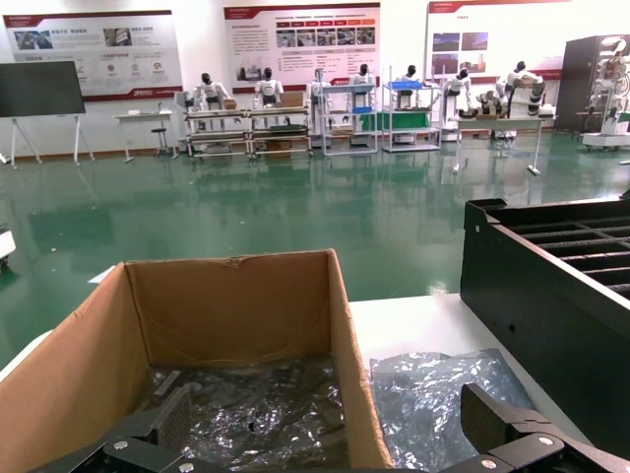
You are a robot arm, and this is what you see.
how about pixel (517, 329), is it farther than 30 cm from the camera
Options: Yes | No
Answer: Yes
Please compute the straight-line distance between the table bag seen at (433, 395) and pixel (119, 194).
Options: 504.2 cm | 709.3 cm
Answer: 504.2 cm
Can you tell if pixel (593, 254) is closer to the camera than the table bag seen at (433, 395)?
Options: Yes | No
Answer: No
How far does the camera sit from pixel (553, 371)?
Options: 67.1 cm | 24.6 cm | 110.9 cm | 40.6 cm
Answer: 40.6 cm
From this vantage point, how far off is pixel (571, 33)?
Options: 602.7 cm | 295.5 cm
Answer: 602.7 cm
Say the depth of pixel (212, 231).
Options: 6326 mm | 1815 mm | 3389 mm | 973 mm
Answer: 3389 mm
